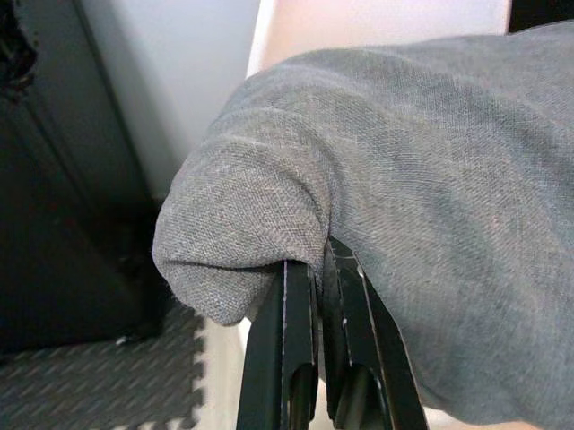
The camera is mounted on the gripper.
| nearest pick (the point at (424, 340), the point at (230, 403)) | The point at (424, 340) |
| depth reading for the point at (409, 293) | 103 mm |
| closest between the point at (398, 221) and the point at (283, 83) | The point at (398, 221) |
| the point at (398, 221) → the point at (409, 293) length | 21 mm |
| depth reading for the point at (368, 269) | 106 mm |
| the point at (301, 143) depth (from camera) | 111 mm |
